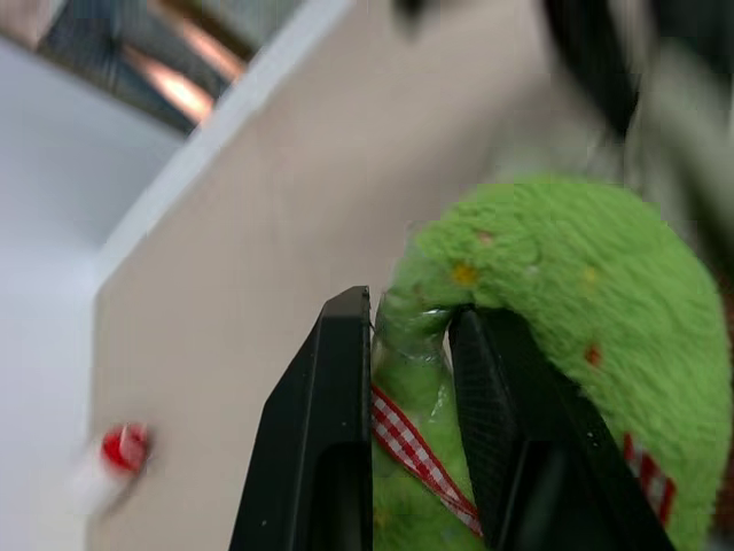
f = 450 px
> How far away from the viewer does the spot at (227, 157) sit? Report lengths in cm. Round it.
Around 51 centimeters.
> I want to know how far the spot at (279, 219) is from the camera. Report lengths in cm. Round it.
40 centimeters from the camera.
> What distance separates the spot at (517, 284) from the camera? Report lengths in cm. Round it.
Somewhere near 7 centimeters.
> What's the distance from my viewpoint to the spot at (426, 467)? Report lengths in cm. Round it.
It's roughly 8 centimeters from the lens.
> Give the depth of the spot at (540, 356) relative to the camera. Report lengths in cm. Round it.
It's about 7 centimeters away.
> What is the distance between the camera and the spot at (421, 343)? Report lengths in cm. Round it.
Somewhere near 9 centimeters.
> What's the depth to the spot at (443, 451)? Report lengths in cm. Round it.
Roughly 8 centimeters.
